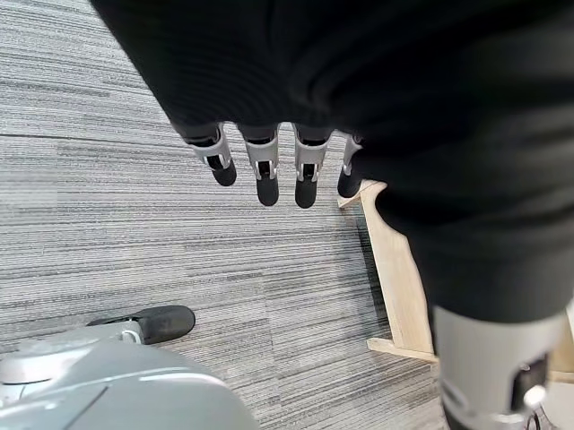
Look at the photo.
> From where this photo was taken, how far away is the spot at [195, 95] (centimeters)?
~7.7 centimeters.
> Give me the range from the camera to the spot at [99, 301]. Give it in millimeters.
~524 millimeters.
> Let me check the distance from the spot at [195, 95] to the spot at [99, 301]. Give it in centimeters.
~58.3 centimeters.
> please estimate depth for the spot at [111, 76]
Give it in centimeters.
~60.6 centimeters.
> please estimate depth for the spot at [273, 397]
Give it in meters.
~0.620 meters.
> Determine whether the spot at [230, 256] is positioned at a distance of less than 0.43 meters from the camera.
No.
